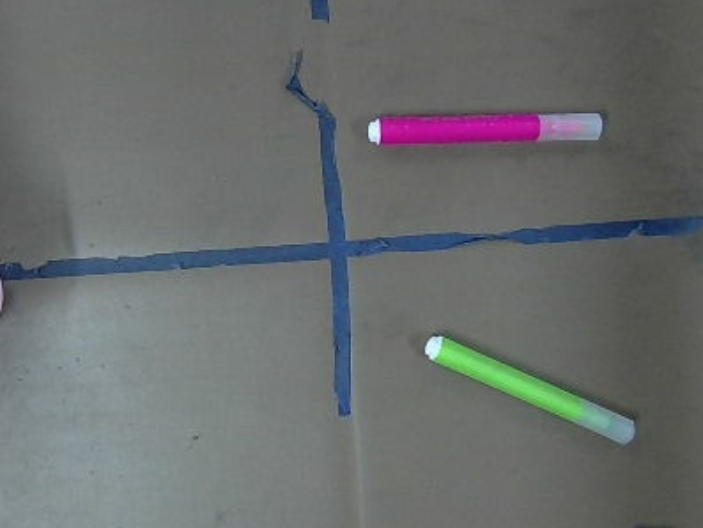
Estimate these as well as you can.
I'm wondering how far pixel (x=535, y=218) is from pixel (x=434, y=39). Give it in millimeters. ~121 millimeters
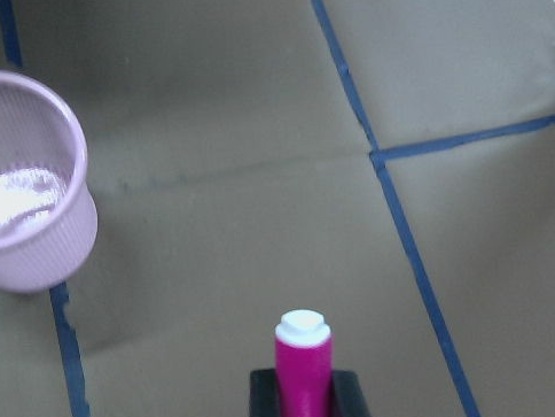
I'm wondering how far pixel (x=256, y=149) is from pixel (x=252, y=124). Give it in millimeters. ~21 millimeters
